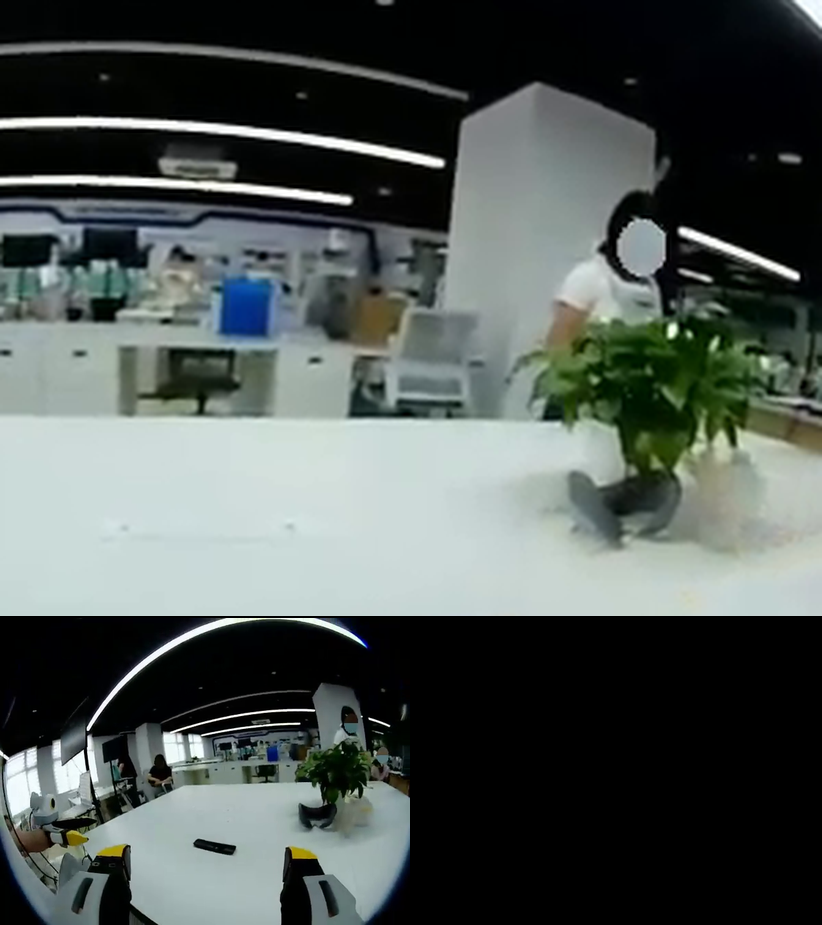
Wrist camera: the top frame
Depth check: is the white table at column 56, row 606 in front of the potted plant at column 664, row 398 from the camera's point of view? Yes
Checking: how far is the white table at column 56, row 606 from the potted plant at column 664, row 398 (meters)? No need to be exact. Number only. 0.77
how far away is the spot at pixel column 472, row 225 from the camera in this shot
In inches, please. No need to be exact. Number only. 146
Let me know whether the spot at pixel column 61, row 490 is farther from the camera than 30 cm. Yes
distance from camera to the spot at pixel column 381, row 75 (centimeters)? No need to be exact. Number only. 344
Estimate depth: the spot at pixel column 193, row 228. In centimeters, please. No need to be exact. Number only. 452
